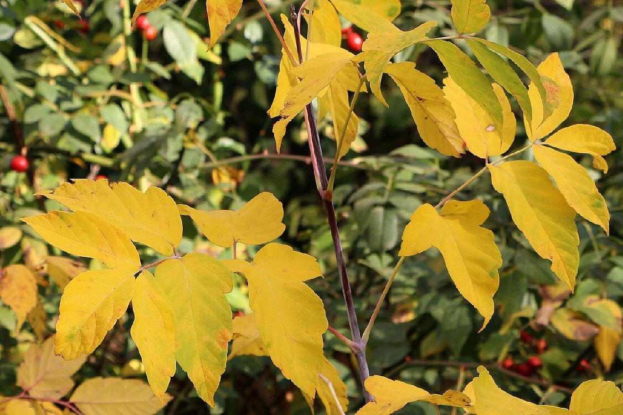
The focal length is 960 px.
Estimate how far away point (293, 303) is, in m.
0.535
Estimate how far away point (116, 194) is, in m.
0.543
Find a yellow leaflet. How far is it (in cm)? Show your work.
Position in the image: (287, 310)
Opposite edges: (268, 244), (313, 396)
Size in the image = sqrt((313 - 268)^2 + (396 - 244)^2) = 159 px
Real size ≈ 8.8 cm
Depth = focal length * real size / size in the image = 960 * 8.8 / 159 = 53.1 cm
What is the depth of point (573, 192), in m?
0.556
